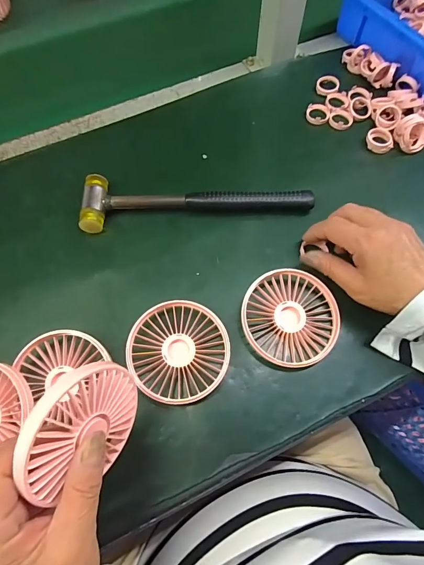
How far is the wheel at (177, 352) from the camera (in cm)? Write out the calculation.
Edge pixels: (125, 352), (230, 352)
True size ≈ 9.5 cm
Size in pixels = 230 − 125 = 105 px
Focal length ≈ 340 px
Depth = focal length × true size ÷ size in pixels = 340 × 9.5 ÷ 105 = 30.8 cm
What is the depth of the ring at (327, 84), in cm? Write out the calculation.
Edge pixels: (315, 85), (339, 85)
True size ≈ 3.1 cm
Size in pixels = 339 − 315 = 24 px
Depth = focal length × true size ÷ size in pixels = 340 × 3.1 ÷ 24 = 43.9 cm
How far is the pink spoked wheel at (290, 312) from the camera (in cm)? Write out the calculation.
Edge pixels: (291, 268), (291, 368)
True size ≈ 9.3 cm
Size in pixels = 368 − 268 = 100 px
Depth = focal length × true size ÷ size in pixels = 340 × 9.3 ÷ 100 = 31.6 cm
